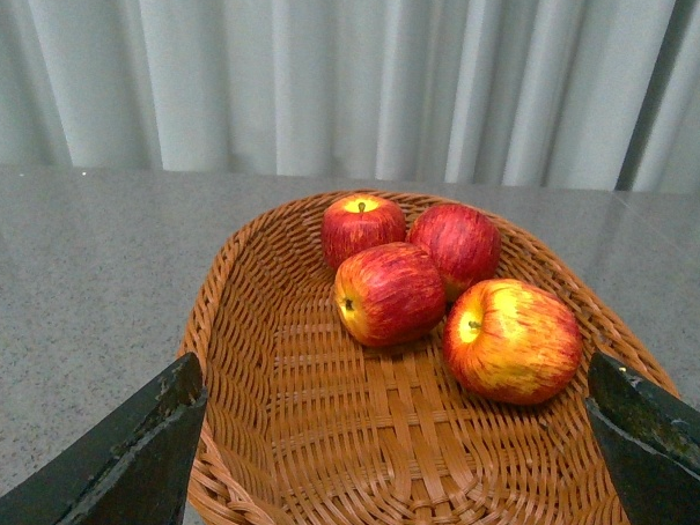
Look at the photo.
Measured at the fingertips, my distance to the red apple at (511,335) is 0.155 m.
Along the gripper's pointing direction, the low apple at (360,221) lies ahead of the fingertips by 0.229 m.
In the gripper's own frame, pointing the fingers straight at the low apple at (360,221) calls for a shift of 0.001 m right and 0.077 m down.
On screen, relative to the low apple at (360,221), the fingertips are lower.
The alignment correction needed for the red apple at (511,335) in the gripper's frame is 0.075 m right and 0.084 m down.
